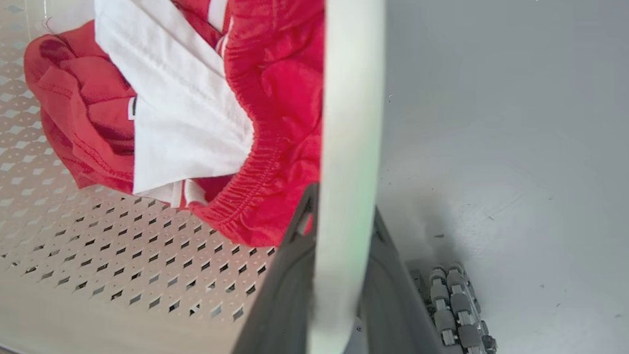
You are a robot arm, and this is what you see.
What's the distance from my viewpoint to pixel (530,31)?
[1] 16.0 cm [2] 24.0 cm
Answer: 2
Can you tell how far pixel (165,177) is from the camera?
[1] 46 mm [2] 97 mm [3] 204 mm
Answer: 3
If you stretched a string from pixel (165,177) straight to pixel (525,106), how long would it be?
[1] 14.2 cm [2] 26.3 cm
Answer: 2
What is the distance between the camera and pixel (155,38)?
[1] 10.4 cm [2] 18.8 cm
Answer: 2
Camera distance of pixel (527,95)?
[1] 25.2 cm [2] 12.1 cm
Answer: 1
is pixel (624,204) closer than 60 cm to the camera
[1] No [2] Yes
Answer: 2
